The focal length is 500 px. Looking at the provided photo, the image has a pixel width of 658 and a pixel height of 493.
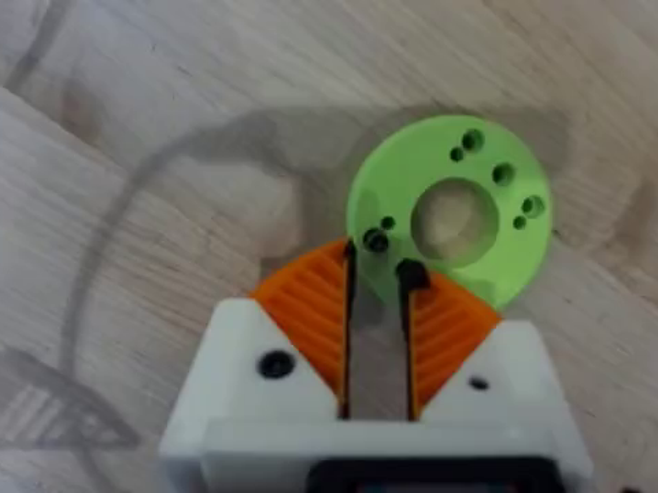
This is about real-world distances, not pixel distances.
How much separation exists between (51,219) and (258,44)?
112 mm

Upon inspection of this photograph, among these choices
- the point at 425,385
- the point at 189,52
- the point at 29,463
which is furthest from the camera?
the point at 29,463

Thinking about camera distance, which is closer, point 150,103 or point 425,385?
point 425,385

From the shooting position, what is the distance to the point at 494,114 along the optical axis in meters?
0.22

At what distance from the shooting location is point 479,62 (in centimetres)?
21.4

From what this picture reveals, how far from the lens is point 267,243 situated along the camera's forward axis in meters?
0.22

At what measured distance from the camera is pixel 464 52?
21.3cm

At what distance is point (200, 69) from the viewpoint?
0.21 metres

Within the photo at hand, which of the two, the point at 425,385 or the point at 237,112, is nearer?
the point at 425,385

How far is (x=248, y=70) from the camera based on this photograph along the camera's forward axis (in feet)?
0.69

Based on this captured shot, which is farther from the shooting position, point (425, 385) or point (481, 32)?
point (481, 32)

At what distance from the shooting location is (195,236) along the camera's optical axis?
221mm

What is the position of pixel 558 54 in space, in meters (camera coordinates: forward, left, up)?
(0.215, -0.102, 0.086)

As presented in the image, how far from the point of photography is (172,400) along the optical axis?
231 mm

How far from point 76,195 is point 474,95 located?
17.5cm

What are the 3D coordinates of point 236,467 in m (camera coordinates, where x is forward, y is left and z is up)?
(0.110, 0.020, -0.047)

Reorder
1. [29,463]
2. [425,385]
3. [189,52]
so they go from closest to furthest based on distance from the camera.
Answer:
[425,385], [189,52], [29,463]

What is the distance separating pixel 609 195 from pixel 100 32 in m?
0.23

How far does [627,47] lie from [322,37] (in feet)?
0.45

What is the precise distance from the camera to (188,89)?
21.2 centimetres

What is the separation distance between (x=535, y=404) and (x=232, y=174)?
0.494 feet

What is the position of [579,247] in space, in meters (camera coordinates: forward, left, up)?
(0.228, -0.118, 0.000)
